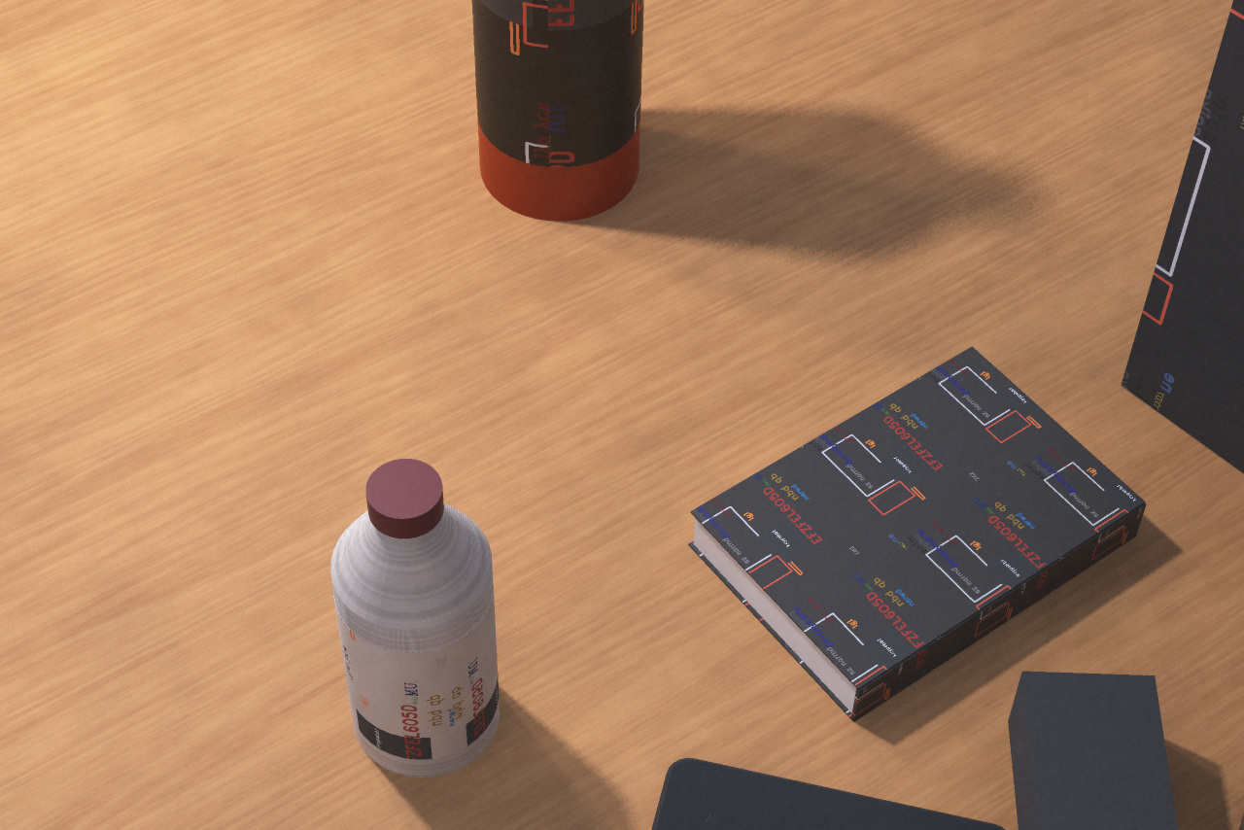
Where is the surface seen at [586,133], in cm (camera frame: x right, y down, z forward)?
(-1.8, -14.6, 113.6)

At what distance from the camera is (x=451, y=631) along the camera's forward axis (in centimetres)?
88.2

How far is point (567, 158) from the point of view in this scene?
1147 mm

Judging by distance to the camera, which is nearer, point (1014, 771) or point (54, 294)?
point (1014, 771)

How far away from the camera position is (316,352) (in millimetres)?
1119

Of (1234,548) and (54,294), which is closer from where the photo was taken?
(1234,548)

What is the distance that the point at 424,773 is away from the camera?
0.957m

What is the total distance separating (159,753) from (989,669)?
1.232 ft

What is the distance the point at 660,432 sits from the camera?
1088 millimetres

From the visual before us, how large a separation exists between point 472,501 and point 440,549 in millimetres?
191

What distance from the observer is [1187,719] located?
3.232 ft

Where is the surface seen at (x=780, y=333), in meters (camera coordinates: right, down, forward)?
(0.082, -0.042, 1.132)

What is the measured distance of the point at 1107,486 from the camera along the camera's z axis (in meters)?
1.037

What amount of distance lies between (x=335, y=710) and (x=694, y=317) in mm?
293

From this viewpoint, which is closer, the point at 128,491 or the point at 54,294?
the point at 128,491

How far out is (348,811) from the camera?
3.112 ft

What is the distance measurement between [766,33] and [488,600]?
510 millimetres
